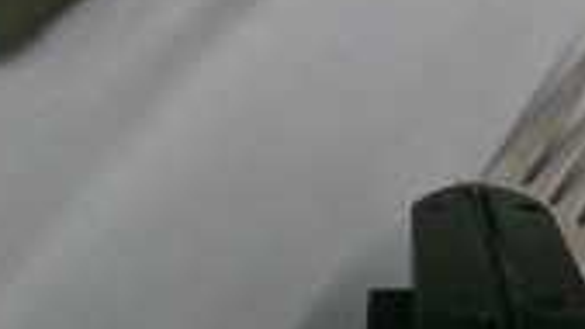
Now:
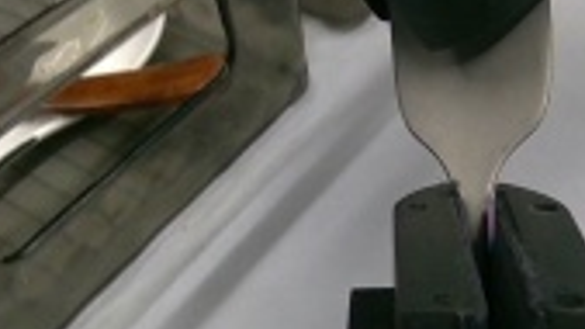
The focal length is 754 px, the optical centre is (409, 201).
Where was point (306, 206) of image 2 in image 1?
out of view
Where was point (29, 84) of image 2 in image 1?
out of view
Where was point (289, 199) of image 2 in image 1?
out of view
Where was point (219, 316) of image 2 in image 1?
out of view
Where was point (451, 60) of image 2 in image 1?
out of view
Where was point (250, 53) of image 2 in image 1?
out of view
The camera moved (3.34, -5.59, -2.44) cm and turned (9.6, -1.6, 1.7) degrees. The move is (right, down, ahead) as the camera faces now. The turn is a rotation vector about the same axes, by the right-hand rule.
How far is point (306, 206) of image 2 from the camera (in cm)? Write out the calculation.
In image 1: out of view, so can't triangulate
Estimated depth ≈ 21.6 cm
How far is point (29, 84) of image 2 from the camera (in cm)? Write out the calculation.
In image 1: out of view, so can't triangulate
Estimated depth ≈ 15.2 cm
